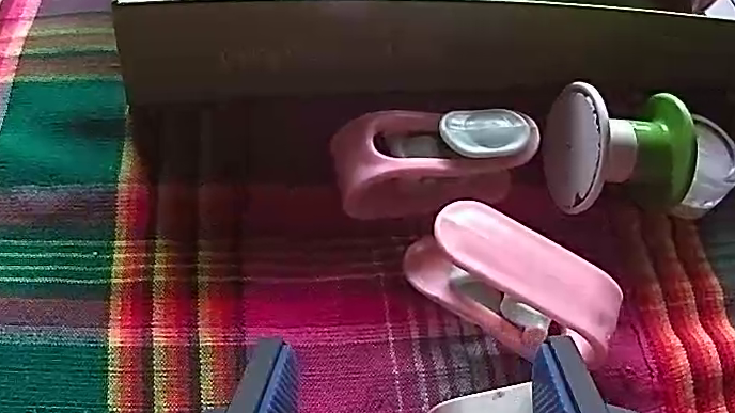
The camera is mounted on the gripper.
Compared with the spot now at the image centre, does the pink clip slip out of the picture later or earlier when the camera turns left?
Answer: earlier
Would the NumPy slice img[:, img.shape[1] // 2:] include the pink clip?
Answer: yes
